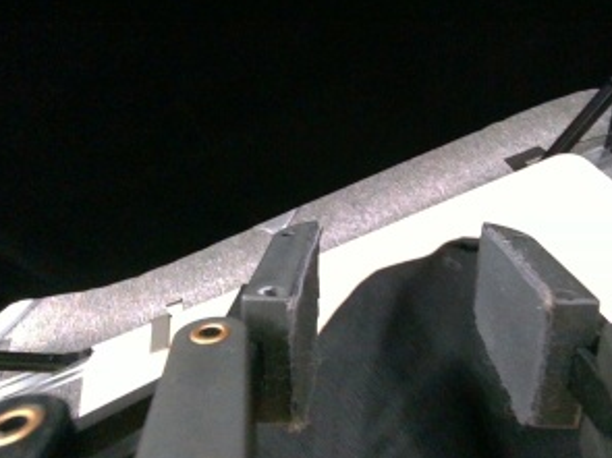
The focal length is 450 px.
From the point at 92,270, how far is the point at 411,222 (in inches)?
41.68

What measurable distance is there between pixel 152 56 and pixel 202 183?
1.077 ft

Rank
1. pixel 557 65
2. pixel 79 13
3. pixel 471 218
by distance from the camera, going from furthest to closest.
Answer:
pixel 557 65 > pixel 79 13 > pixel 471 218

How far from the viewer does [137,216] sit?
1194mm

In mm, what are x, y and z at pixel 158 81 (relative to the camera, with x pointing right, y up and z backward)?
(-303, 307, -970)

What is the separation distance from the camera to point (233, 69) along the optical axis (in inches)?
38.69

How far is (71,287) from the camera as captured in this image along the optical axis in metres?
1.323

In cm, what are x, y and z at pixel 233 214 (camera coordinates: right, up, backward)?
(-19.2, 4.0, -124.8)

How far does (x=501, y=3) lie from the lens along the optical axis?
98.6cm

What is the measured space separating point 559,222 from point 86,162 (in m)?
0.990

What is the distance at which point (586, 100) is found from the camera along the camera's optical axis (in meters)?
1.497

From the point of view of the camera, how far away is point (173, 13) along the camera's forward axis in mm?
884

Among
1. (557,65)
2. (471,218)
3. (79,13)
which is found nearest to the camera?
(471,218)

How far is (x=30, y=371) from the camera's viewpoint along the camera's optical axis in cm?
131.5

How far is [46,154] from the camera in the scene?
3.398ft

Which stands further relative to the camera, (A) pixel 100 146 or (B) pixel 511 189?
(A) pixel 100 146

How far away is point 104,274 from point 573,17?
140.4 cm

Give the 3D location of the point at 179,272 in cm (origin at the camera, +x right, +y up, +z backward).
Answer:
(-40.0, -13.9, -149.8)

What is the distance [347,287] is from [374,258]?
0.046m

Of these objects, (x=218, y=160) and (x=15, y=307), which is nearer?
(x=218, y=160)

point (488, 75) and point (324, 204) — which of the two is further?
point (324, 204)

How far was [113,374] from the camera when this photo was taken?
0.491 metres

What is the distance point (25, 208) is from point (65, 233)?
0.347 feet
